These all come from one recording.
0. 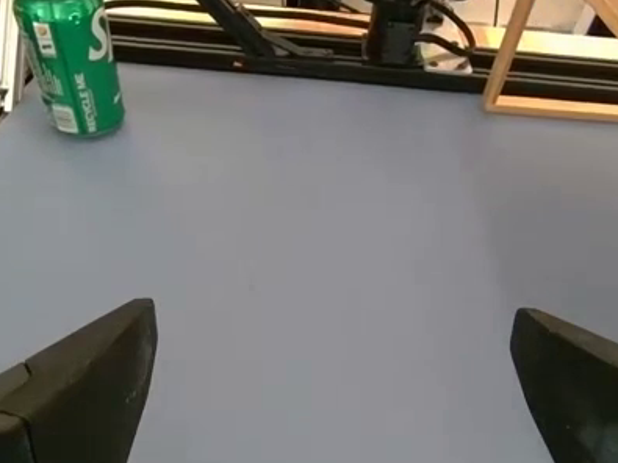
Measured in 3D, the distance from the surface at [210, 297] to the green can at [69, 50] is 21.9 cm.
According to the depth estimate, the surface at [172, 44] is 54.4 cm from the camera.
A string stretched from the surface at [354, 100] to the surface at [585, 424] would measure 46.8 cm.
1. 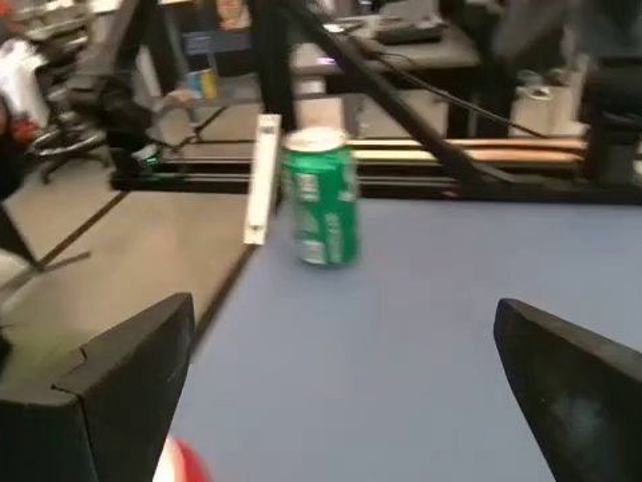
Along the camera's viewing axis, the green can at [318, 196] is 37.5 cm out.
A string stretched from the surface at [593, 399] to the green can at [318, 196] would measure 30.9 cm.
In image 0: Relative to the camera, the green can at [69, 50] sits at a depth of 37.8 cm.
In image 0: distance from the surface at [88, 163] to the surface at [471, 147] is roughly 34.5 cm
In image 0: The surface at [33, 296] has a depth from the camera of 32.0 cm.
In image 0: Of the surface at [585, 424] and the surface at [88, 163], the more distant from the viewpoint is the surface at [88, 163].
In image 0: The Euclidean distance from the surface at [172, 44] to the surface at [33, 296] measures 33.3 cm.
